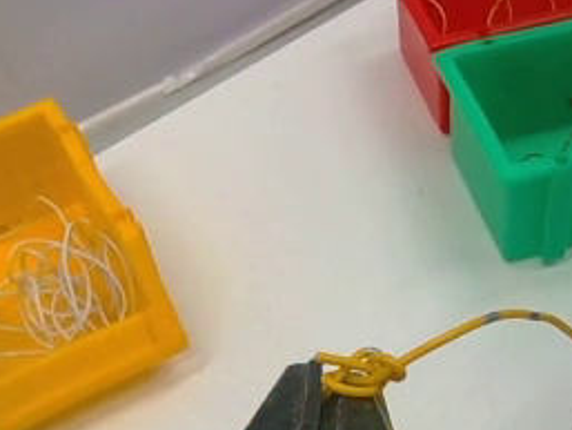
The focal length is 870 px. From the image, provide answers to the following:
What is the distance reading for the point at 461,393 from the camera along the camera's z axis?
444 mm

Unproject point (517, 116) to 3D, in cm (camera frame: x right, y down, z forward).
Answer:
(14.9, -6.3, 55.7)

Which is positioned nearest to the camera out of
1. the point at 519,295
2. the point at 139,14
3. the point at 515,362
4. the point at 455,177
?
the point at 515,362

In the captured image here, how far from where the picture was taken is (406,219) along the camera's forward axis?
53.9cm

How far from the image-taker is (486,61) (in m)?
0.525

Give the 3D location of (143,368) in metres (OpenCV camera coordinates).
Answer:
(-0.074, 0.081, 0.459)

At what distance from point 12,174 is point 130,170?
8.6 centimetres

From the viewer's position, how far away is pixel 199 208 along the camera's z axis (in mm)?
573

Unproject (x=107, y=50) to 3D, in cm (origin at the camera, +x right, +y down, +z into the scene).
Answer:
(-12.7, -11.7, 65.1)

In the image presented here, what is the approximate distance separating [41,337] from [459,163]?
0.891 ft

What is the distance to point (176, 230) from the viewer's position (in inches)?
22.16

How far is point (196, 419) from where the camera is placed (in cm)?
45.9

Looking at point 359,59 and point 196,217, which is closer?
point 196,217

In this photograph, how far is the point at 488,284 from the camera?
0.493 meters

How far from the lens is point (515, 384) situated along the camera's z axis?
0.443m

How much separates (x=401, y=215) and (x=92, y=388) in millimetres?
214

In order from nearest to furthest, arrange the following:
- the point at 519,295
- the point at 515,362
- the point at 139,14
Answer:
the point at 515,362 → the point at 519,295 → the point at 139,14

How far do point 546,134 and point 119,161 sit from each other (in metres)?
0.291

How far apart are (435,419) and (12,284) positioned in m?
0.258

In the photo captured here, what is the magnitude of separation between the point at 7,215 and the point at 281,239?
0.174 meters

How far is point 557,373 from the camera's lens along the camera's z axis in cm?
44.3

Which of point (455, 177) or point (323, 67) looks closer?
point (455, 177)
